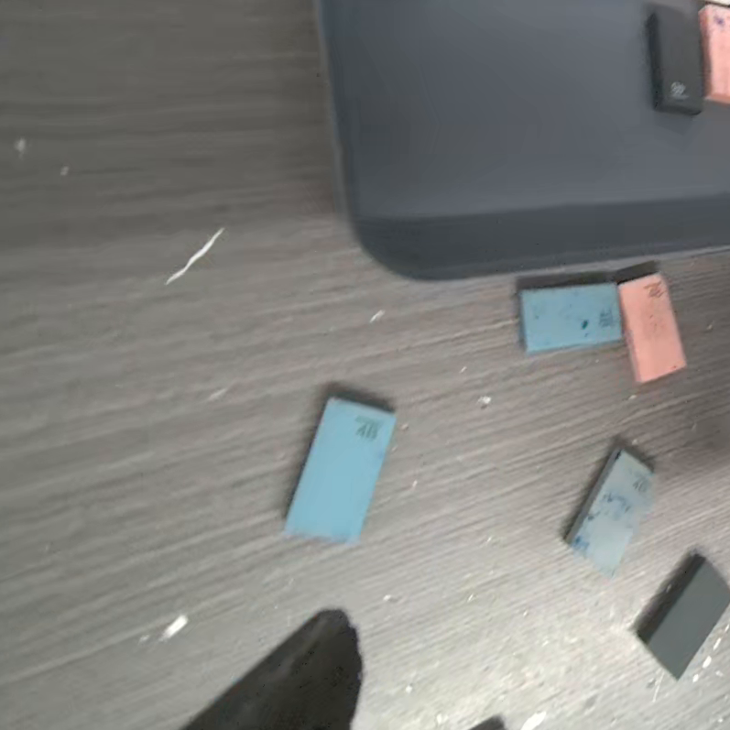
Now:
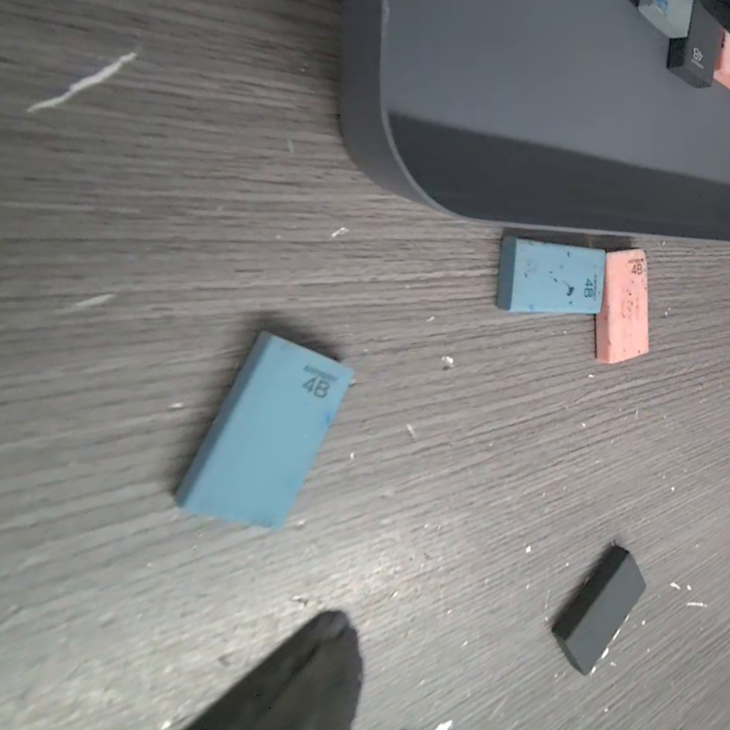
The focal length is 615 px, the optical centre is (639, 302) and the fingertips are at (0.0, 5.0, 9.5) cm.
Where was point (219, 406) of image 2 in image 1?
[306, 454]
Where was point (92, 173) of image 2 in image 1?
[208, 311]
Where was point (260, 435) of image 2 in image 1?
[329, 474]
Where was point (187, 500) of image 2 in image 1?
[286, 522]
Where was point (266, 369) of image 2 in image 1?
[328, 424]
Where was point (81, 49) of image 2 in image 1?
[193, 236]
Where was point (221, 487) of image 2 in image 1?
[308, 515]
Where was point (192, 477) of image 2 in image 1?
[290, 508]
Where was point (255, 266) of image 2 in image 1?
[319, 352]
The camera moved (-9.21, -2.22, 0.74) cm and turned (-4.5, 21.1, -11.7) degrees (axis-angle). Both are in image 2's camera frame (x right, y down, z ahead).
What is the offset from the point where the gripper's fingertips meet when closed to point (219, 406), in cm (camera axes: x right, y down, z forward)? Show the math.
Match in image 1: (306, 454)
Lens distortion: small
Without the rotation = (306, 454) rotated by (4.5, -21.1, 11.7) degrees = (-103, 326)
Parallax in x = -103 - 219 = -322 px
Pixels from centre = -103 - 639 = -742 px
Depth = (focal length * move right - pixels from centre * move ahead) / parallax = (615 * (-9.21) - (-742) * 0.74) / (-322) = (-5664.15 - (-549.08)) / (-322) = -5115.07 / (-322) = 15.9 cm
Right of the camera ~ -10.9 cm
Down from the camera ~ 2.5 cm
Offset = (right, down, depth) - fingertips = (-10.9, 2.5, 15.9) - (0.0, 5.0, 9.5) = (-10.9, -2.5, 6.4) cm
If I closed now, would that point be between the fingertips? no
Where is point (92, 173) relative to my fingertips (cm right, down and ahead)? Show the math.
Match in image 1: (208, 311)
Lens distortion: small
Without the rotation = (208, 311) rotated by (4.5, -21.1, 11.7) degrees = (-265, 95)
Parallax in x = -265 - 92 = -357 px
Pixels from centre = -265 - 639 = -904 px
Depth = (focal length * move right - pixels from centre * move ahead) / parallax = (615 * (-9.21) - (-904) * 0.74) / (-357) = (-5664.15 - (-668.96)) / (-357) = -4995.19 / (-357) = 14.0 cm
Right of the camera ~ -12.5 cm
Down from the camera ~ -2.7 cm
Offset = (right, down, depth) - fingertips = (-12.5, -2.7, 14.0) - (0.0, 5.0, 9.5) = (-12.5, -7.7, 4.5) cm
If I closed now, would that point be between the fingertips? no
